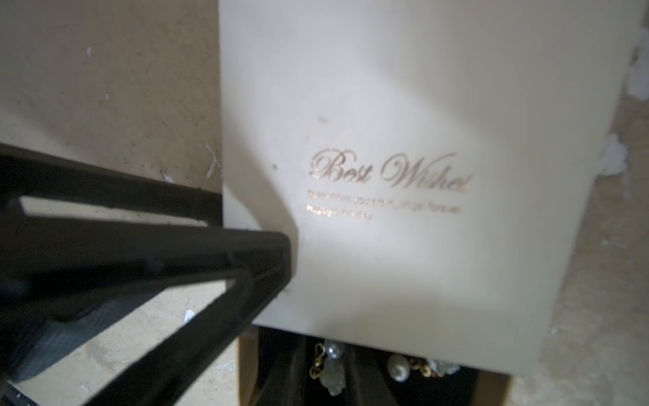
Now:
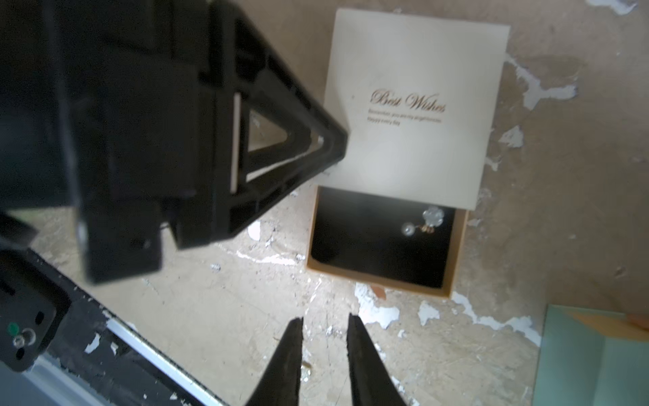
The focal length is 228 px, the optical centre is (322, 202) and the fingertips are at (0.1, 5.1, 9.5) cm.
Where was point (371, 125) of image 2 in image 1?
[317, 219]
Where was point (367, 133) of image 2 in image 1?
[312, 234]
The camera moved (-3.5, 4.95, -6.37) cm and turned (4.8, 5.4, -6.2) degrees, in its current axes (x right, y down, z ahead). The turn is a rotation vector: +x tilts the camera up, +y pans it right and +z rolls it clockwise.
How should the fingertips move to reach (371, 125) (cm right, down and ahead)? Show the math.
Same point in image 1: (317, 219)
Lens distortion: small
Without the rotation = (317, 219) rotated by (-4.8, -5.4, 6.2) degrees = (292, 237)
Shift in y = 237 - 125 = 112 px
Pixels from centre = 237 - 202 = 35 px
Depth = (focal length × move down - pixels from centre × move ahead) / shift = (228 × 4.95 - 35 × (-6.37)) / 112 = (1128.6 - (-222.95)) / 112 = 1351.55 / 112 = 12.1 cm
Right of the camera ≈ 2.6 cm
Down from the camera ≈ -3.8 cm
Offset = (right, down, depth) - fingertips = (2.6, -3.8, 12.1) - (0.1, 5.1, 9.5) = (2.5, -8.9, 2.6) cm
Between the fingers? no
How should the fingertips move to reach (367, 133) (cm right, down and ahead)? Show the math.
Same point in image 1: (312, 234)
Lens distortion: small
Without the rotation = (312, 234) rotated by (-4.8, -5.4, 6.2) degrees = (285, 252)
Shift in y = 252 - 133 = 119 px
Pixels from centre = 252 - 202 = 50 px
Depth = (focal length × move down - pixels from centre × move ahead) / shift = (228 × 4.95 - 50 × (-6.37)) / 119 = (1128.6 - (-318.5)) / 119 = 1447.1 / 119 = 12.2 cm
Right of the camera ≈ 2.4 cm
Down from the camera ≈ -3.4 cm
Offset = (right, down, depth) - fingertips = (2.4, -3.4, 12.2) - (0.1, 5.1, 9.5) = (2.3, -8.5, 2.7) cm
Between the fingers? no
